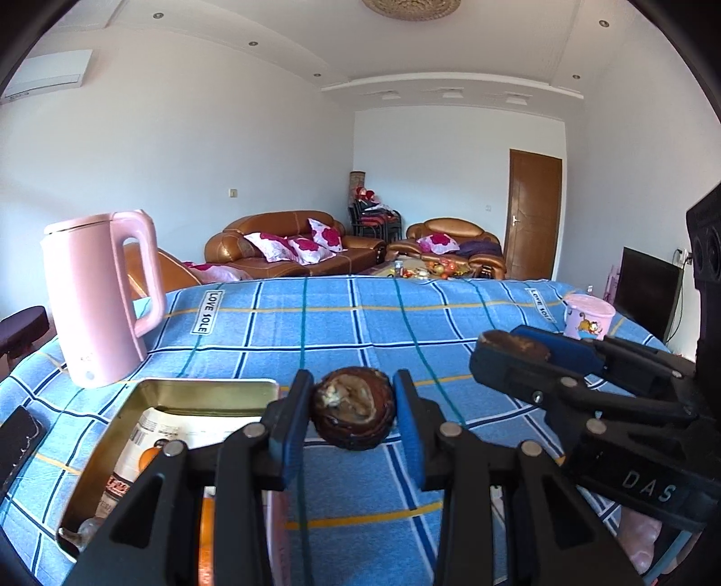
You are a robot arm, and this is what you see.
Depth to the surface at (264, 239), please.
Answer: approx. 2295mm
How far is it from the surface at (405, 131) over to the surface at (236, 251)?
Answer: approx. 3452mm
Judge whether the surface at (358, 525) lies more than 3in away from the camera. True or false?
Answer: true
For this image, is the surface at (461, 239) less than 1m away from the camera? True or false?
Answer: false
